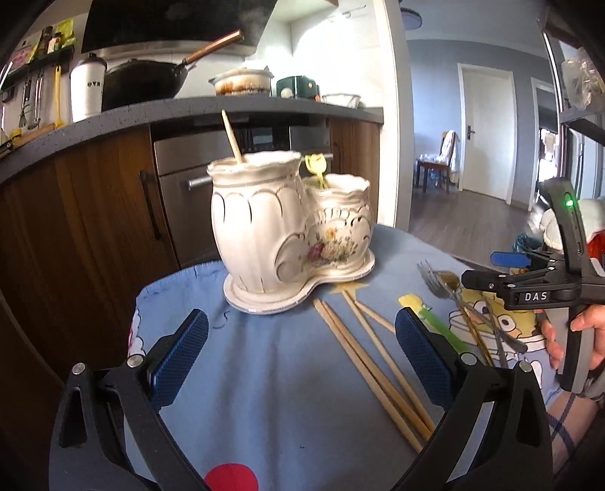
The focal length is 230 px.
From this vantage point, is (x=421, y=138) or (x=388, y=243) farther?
(x=421, y=138)

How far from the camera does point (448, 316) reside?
0.674 ft

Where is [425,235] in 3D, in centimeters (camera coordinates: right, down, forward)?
(94.6, -9.2, 157.4)

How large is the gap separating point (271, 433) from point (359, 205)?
0.213 meters

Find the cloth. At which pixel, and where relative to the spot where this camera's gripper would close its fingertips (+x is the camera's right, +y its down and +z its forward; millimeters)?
[272, 370], offset (-21, 65, 39)

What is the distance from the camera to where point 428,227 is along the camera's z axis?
1700 millimetres

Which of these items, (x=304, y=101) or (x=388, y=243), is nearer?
(x=388, y=243)

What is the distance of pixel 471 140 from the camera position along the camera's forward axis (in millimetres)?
2539

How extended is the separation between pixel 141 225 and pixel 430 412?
541 mm

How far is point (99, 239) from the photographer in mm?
339

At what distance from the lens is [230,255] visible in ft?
0.646

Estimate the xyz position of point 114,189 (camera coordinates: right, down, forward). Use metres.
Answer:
(-0.363, -0.114, 0.339)

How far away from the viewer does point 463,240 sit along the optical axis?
58.06 inches

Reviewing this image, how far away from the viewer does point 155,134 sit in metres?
0.391

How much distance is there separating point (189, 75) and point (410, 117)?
3.836 feet

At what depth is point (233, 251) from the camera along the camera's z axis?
7.54 inches

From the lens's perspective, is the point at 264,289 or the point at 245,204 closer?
the point at 245,204

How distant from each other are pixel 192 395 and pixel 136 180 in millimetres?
419
